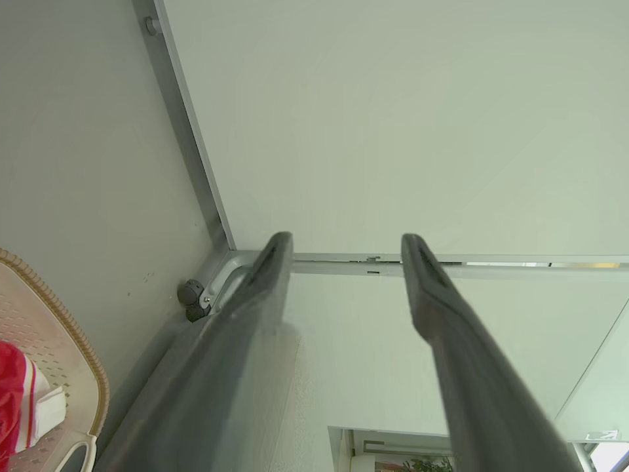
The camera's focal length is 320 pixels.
What distance is pixel [483, 29] from the camera at? Roughly is fine. Spell it out. Six hundred eleven millimetres
camera to pixel [386, 275] distance pls
Roughly is fine. Spell it out. Nine hundred thirty-one millimetres
Give me the depth of pixel [405, 151]. Roughly is fine. Spell it out. Seven hundred fifty-five millimetres
